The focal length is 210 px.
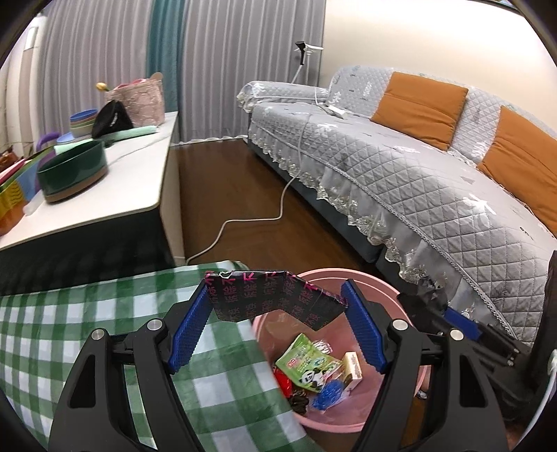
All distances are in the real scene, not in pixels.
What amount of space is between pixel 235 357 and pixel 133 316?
0.428 feet

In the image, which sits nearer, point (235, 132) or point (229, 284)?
point (229, 284)

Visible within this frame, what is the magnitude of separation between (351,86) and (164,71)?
157.6 cm

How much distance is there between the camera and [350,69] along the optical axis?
1291 mm

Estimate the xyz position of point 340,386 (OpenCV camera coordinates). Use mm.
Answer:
(118, 304, 311)

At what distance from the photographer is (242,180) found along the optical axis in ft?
4.018

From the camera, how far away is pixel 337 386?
0.303m

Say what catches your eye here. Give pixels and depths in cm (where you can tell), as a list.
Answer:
- small carton (352, 368): 34.2 cm
- pink bin (348, 274)
- white table (114, 195): 21.9 cm
- green checked cloth (84, 332)

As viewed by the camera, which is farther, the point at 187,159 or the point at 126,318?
the point at 187,159

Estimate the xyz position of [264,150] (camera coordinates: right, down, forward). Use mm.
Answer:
(-87, -468, 1255)

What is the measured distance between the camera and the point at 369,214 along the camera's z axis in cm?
59.5

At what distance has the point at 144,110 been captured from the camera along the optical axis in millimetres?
540

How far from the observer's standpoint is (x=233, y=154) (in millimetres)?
1621

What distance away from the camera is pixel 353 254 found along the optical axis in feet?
2.511

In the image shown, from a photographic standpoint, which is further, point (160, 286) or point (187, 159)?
point (187, 159)

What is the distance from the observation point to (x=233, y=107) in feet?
6.145

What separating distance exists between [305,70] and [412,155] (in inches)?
70.15

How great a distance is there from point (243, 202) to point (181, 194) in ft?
1.129
